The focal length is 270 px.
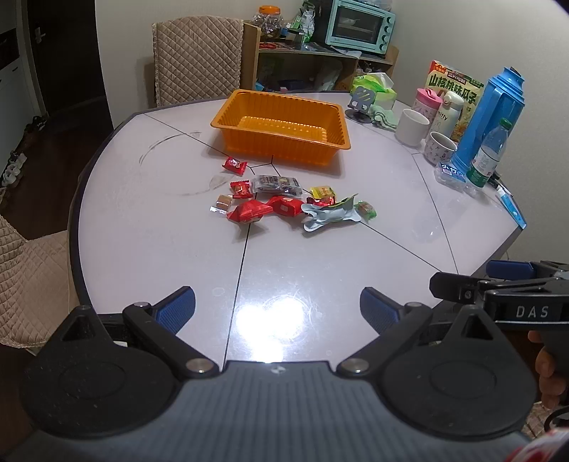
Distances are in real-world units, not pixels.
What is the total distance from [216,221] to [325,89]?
4.482 feet

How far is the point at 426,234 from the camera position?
0.458 metres

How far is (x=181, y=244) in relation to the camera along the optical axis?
38.1cm

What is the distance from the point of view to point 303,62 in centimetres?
149.3

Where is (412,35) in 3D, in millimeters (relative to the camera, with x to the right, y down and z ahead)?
(780, -1098, 1095)

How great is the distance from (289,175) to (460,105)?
55.9 cm

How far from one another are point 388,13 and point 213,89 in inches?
44.21

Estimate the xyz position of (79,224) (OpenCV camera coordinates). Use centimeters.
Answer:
(-35.1, -0.1, 37.5)

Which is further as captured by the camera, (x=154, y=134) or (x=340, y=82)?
(x=340, y=82)

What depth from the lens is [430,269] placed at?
40.5cm

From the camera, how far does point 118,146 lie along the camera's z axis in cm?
52.3

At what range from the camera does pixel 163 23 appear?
86.2 cm

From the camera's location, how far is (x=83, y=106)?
2.160m

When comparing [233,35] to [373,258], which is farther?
[233,35]

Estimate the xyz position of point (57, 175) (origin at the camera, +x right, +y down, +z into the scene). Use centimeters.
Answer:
(-170.7, -37.9, 149.8)

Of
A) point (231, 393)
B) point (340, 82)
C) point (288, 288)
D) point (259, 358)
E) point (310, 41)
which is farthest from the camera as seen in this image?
point (340, 82)

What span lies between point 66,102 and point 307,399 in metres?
3.375

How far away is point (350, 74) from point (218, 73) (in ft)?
2.419

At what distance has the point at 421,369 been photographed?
0.052m

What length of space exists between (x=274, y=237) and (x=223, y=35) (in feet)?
3.737

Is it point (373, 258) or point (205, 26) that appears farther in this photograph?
point (205, 26)

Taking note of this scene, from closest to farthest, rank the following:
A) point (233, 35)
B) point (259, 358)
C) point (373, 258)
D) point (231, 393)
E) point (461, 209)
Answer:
point (231, 393) < point (259, 358) < point (373, 258) < point (461, 209) < point (233, 35)

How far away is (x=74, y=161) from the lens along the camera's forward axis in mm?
1617
